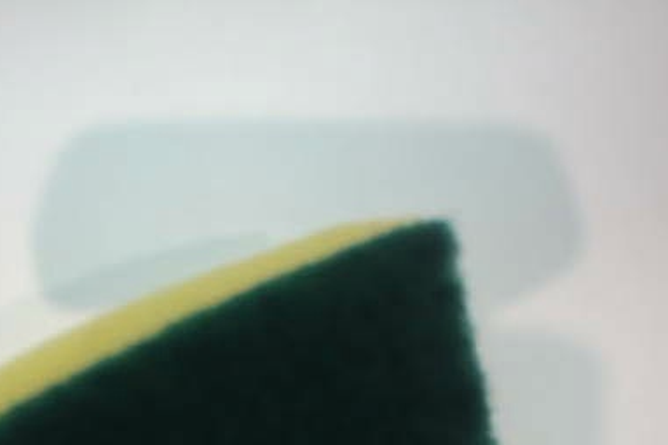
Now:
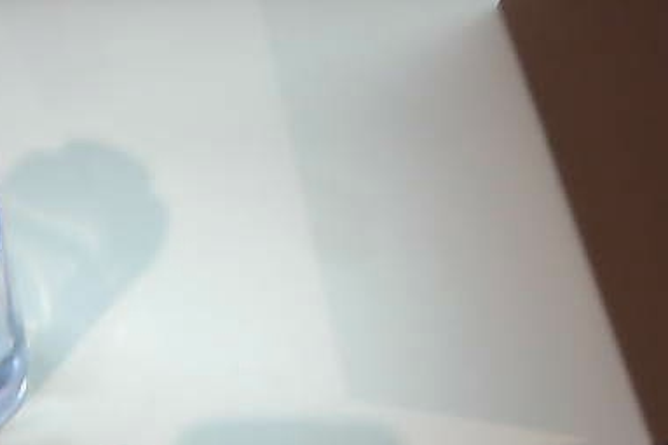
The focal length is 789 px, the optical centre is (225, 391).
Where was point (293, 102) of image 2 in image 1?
out of view
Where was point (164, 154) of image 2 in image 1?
out of view
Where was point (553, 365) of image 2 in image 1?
out of view
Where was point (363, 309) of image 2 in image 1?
out of view
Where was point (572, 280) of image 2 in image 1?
out of view
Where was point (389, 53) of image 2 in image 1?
out of view
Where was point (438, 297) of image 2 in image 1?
out of view
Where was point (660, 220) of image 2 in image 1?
out of view
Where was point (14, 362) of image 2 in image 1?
out of view
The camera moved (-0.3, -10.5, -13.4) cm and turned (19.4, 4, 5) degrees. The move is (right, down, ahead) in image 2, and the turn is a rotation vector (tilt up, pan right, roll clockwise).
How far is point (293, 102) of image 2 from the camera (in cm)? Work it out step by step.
Match in image 1: out of view, so can't triangulate
Depth by eye ≈ 35.9 cm
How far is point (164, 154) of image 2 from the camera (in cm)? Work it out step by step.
Match in image 1: out of view, so can't triangulate
Depth by eye ≈ 34.0 cm
